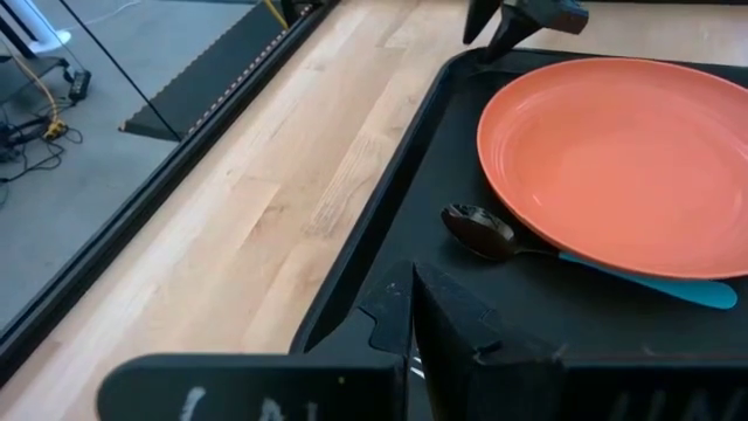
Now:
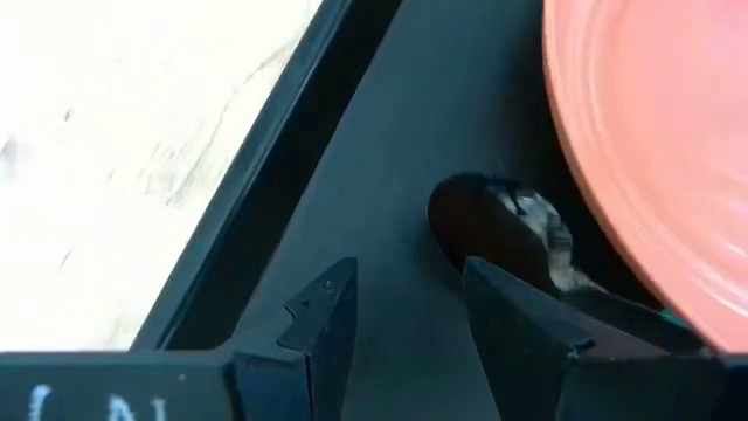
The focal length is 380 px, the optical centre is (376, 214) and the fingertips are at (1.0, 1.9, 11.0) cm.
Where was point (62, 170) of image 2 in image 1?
[280, 230]
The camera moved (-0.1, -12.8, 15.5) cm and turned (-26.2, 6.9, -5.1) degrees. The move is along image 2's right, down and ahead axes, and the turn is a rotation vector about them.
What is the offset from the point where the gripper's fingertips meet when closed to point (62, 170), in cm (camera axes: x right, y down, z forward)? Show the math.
Same point in image 1: (280, 230)
Lens distortion: small
With the camera's turn undone = (280, 230) rotated by (26.2, -6.9, 5.1) degrees = (224, 30)
Shift in x = 224 − 62 = 162 px
Pixels from centre = 224 − 376 = -152 px
Depth = (focal length × move right − pixels from centre × move ahead) / shift = (380 × (-0.1) − (-152) × 15.5) / 162 = (-38 − (-2356)) / 162 = 2318 / 162 = 14.3 cm
Right of the camera ≈ -12.0 cm
Down from the camera ≈ -1.7 cm
From the fingertips = (right, down, depth) − fingertips = (-12.0, -1.7, 14.3) − (1.0, 1.9, 11.0) = (-13.0, -3.6, 3.3) cm
Would the fingertips close on that exact spot? no
